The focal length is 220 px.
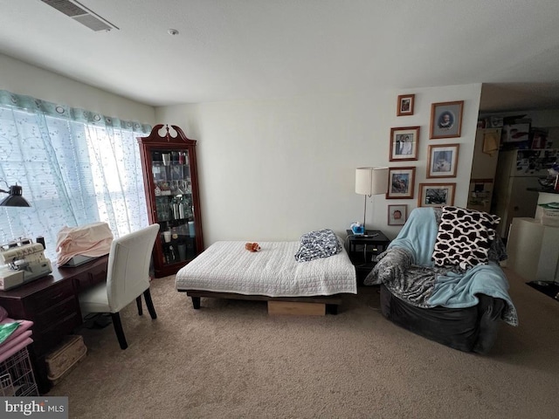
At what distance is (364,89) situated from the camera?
104 inches

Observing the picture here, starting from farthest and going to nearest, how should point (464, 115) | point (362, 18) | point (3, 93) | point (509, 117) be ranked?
point (509, 117) → point (464, 115) → point (3, 93) → point (362, 18)

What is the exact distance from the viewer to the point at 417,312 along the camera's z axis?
1782 mm

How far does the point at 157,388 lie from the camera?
57.9 inches

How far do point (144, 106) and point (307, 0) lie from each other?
274cm

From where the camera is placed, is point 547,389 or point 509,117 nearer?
point 547,389

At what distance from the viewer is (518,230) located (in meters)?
2.81

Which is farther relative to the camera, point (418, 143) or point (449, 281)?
point (418, 143)

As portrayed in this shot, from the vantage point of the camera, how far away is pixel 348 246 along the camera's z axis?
294 centimetres

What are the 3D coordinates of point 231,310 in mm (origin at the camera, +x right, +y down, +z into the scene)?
(-509, 1060, 2281)

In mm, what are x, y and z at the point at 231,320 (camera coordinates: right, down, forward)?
(-474, 1088, 2121)

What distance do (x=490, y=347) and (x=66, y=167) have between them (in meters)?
3.86

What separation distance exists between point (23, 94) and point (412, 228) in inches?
149

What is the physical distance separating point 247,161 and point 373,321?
242cm

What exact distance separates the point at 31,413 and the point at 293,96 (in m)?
3.46

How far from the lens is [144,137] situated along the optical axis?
265 cm

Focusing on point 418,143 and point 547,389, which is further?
point 418,143

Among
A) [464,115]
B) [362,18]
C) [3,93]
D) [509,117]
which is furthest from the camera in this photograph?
[509,117]

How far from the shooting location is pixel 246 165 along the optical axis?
10.1ft

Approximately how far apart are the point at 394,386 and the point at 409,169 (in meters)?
2.30

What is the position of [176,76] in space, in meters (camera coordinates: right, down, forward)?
(-1.00, -1.30, 2.12)

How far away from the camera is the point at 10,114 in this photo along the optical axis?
1.69 meters

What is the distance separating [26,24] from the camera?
1326 mm
